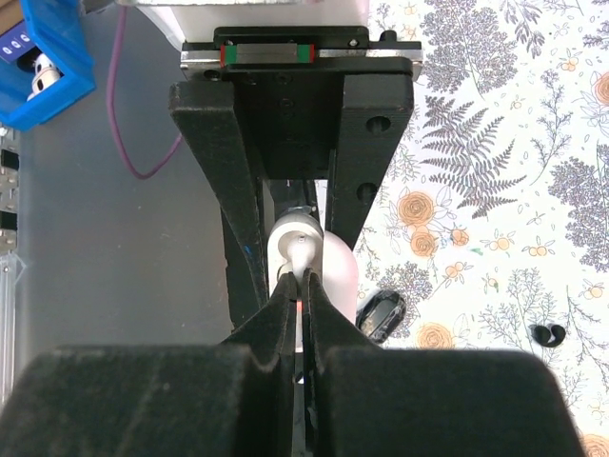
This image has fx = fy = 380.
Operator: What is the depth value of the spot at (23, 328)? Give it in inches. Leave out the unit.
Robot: 23.1
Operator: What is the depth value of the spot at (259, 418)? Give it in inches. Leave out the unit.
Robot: 1.9
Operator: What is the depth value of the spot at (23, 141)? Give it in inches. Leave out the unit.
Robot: 25.3
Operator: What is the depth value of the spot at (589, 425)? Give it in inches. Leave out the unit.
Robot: 13.8
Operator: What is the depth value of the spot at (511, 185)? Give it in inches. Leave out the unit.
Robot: 15.8
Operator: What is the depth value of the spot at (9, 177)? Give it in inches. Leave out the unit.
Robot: 25.0
